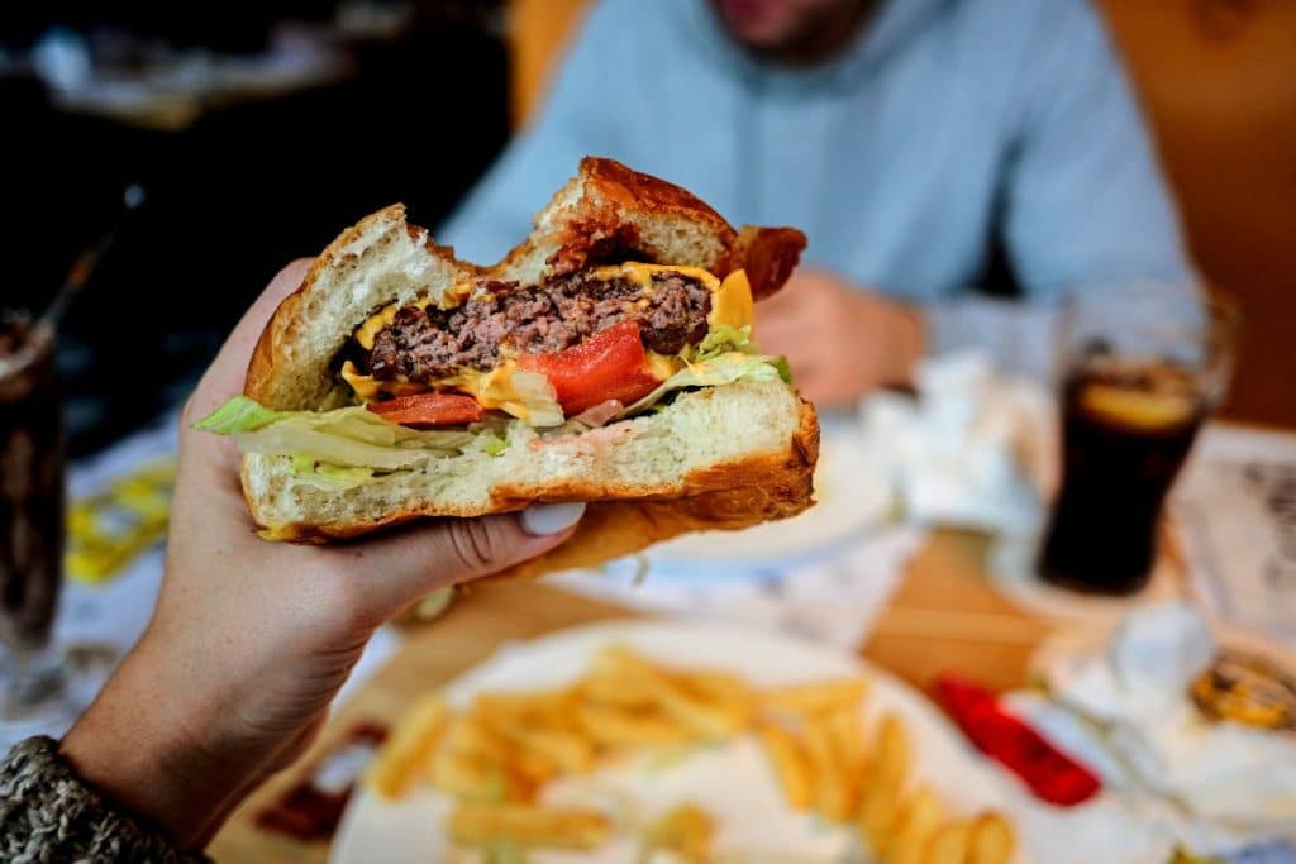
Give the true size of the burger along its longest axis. Around 11.1 cm
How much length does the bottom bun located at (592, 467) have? Around 10.5 cm
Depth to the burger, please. Around 24.9 cm
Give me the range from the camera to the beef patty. Around 25.8 cm
